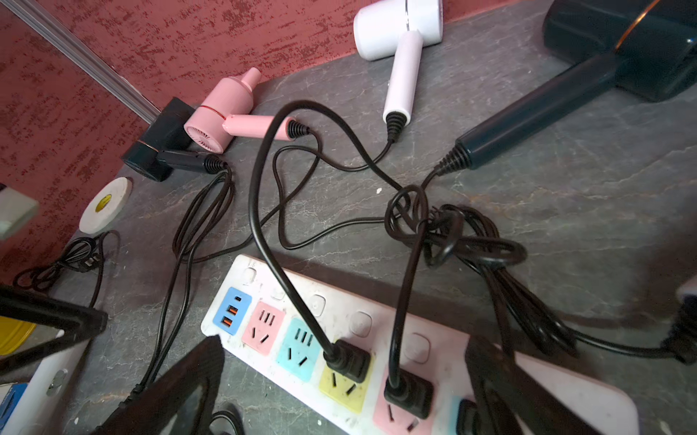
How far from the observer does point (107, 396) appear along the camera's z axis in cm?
27.7

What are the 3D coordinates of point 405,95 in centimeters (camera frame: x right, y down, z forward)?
(7.2, -12.9, 28.6)

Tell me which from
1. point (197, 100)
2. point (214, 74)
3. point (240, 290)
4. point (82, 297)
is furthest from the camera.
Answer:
point (197, 100)

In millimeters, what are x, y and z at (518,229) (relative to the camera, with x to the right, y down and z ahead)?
(144, 12, 201)

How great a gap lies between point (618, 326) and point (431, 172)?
163 mm

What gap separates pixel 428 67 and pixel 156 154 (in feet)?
1.57

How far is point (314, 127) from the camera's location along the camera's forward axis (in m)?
0.37

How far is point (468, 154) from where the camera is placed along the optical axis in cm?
22.0

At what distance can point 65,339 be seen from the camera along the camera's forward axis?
17.9 centimetres

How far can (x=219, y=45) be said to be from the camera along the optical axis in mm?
502

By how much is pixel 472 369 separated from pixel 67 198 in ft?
2.69

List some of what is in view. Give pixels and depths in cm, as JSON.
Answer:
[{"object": "power strip", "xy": [341, 301], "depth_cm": 19.6}]

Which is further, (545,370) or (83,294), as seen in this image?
(83,294)

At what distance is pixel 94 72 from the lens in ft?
1.92

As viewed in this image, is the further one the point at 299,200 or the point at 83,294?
the point at 83,294

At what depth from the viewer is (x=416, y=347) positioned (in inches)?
6.38

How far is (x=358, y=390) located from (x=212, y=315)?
0.16 meters

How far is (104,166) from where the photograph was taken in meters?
0.61
